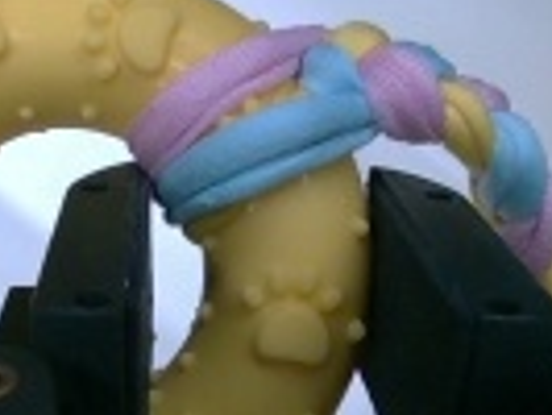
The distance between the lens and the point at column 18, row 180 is 12.6 in.
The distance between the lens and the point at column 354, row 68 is 3.8 in.
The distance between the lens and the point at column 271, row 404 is 3.7 in.
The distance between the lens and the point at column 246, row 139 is 3.7 in.
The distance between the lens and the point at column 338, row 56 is 3.8 in.
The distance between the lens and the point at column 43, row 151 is 12.8 in.
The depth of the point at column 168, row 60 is 3.8 in.
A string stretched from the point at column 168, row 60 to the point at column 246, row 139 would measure 0.5 in.
